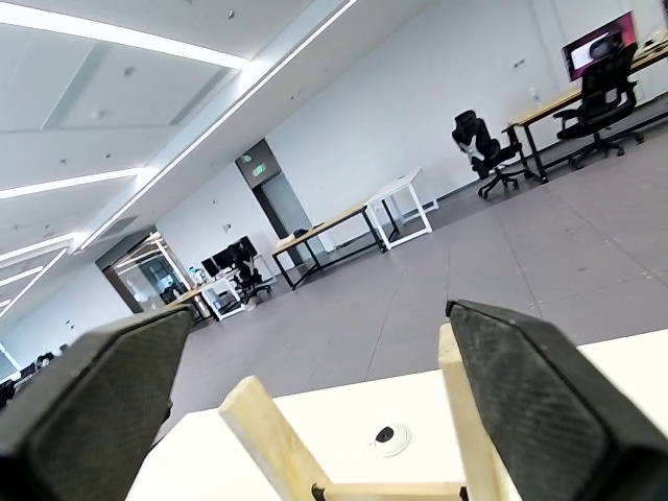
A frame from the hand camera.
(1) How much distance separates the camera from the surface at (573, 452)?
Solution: 4.9 centimeters from the camera.
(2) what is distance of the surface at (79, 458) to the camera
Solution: About 5.5 centimeters.
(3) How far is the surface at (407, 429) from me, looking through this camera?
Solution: Approximately 43.0 centimeters.
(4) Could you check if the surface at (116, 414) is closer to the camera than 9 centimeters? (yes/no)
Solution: yes
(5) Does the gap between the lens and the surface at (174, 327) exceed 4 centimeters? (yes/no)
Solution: yes
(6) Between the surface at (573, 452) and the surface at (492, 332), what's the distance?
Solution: Estimated: 3.0 centimeters.
